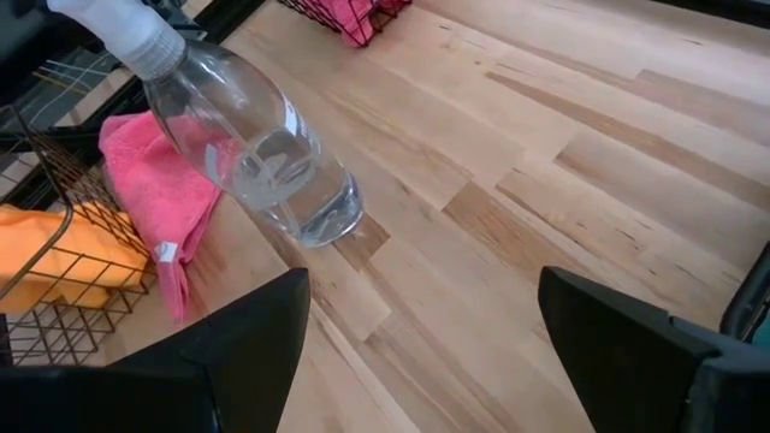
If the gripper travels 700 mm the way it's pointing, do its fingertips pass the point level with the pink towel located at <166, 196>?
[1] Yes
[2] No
1
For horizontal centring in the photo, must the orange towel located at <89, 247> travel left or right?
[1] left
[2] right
2
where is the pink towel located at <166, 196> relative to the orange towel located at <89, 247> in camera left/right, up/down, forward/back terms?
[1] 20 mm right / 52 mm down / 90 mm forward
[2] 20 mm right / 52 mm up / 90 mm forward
2
